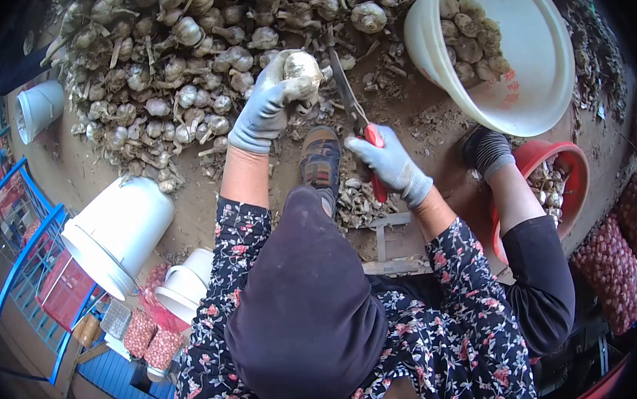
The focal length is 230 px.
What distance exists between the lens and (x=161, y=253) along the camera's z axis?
926mm

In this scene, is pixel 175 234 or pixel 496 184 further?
pixel 175 234

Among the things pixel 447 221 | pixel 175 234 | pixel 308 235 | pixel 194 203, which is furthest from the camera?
pixel 175 234

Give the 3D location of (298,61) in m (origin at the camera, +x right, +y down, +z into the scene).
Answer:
(-0.021, -0.158, 0.227)

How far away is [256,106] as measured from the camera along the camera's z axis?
24.8 cm

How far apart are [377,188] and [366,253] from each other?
43.4cm

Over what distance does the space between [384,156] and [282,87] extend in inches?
5.69

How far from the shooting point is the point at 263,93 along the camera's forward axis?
24.2cm

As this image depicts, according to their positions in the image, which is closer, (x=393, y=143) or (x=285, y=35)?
(x=393, y=143)

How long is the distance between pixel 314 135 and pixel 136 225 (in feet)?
1.950

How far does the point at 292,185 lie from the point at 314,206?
30.1 centimetres

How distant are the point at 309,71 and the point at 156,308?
4.302ft

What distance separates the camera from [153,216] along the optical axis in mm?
602

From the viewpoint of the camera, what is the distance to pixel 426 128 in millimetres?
447

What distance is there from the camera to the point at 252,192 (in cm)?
30.3

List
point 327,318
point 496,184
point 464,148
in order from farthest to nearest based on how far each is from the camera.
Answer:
point 464,148 → point 496,184 → point 327,318

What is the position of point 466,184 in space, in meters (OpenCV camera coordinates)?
(0.384, -0.042, 0.506)

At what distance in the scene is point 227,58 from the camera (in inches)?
14.28

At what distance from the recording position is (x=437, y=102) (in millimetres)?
408

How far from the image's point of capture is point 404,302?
1.083ft

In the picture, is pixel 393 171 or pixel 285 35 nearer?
pixel 393 171

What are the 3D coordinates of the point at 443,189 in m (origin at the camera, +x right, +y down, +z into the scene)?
(0.324, -0.029, 0.534)

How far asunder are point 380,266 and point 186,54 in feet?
1.995
